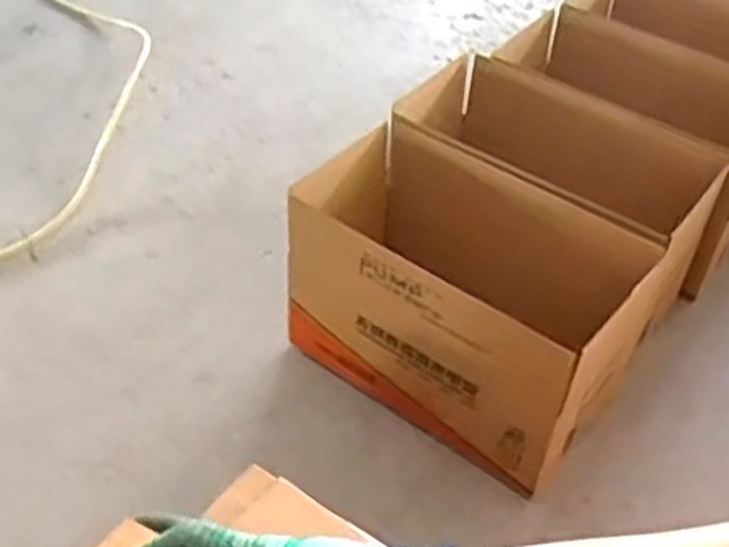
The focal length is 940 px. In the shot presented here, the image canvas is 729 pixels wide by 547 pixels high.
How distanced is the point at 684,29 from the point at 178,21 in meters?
0.794

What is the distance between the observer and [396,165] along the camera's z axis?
3.429 feet

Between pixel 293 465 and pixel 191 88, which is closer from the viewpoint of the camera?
pixel 293 465

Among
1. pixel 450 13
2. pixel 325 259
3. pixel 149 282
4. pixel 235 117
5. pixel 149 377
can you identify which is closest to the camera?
pixel 325 259

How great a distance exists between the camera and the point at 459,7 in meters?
1.635

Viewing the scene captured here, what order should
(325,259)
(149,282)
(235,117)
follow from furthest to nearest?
(235,117) > (149,282) > (325,259)

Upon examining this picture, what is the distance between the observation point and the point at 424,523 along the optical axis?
93.2 centimetres

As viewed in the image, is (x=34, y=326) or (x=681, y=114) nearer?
(x=34, y=326)

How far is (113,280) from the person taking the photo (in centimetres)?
115.1

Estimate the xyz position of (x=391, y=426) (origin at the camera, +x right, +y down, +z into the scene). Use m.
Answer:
(0.029, 0.163, 1.005)

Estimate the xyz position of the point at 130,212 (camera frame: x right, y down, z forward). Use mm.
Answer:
(-305, -79, 1225)

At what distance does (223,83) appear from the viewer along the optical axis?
1461mm

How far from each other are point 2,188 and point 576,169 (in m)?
0.744

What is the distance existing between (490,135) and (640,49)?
21.3 cm

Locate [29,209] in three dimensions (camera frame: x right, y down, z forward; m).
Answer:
(-0.432, -0.082, 1.214)

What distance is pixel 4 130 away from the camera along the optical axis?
4.358 ft

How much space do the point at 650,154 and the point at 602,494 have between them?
0.384m

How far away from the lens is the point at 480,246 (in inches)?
40.92

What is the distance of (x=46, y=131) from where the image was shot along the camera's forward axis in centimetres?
133.3

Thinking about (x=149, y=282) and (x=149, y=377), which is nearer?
(x=149, y=377)

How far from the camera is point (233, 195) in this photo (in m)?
1.257

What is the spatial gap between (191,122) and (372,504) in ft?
2.220

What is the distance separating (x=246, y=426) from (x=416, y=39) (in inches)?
32.44
